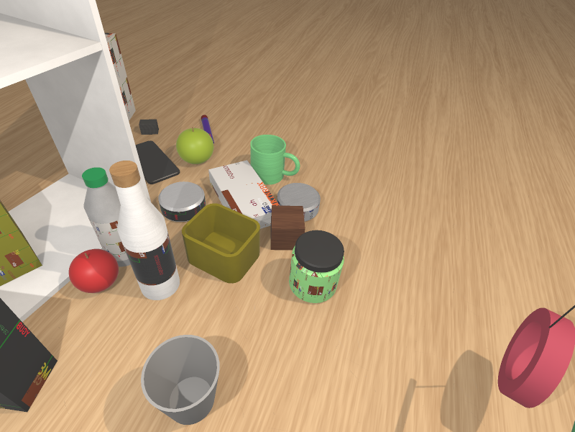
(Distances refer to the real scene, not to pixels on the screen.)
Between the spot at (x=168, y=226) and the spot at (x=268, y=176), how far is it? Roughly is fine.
Approximately 23 centimetres
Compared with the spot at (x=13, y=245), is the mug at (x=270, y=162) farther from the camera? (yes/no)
Yes
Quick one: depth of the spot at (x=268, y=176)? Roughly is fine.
Approximately 75 centimetres
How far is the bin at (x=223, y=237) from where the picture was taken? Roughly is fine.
Approximately 64 centimetres
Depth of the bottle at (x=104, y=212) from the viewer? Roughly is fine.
Approximately 51 centimetres
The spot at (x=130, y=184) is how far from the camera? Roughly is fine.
Approximately 41 centimetres
